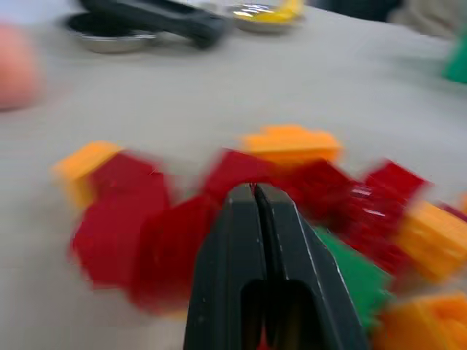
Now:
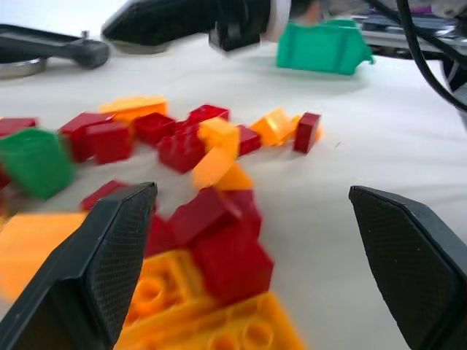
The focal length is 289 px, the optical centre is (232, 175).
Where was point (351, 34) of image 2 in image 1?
out of view
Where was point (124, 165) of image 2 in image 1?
hidden
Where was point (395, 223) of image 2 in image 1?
on the gripper
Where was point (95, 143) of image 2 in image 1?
hidden
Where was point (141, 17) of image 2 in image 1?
out of view
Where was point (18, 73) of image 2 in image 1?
[127, 47]
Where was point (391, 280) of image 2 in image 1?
on the gripper
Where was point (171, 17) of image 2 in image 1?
out of view
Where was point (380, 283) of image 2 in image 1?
on the gripper
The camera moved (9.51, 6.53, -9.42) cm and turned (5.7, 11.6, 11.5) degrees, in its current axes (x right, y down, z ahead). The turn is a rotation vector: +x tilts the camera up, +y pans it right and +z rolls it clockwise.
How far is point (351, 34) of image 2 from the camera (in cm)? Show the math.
Match in image 1: out of view, so can't triangulate
Depth ~ 48.3 cm
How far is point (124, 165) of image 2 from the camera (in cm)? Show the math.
Match in image 1: hidden, so can't triangulate
Depth ~ 25.0 cm
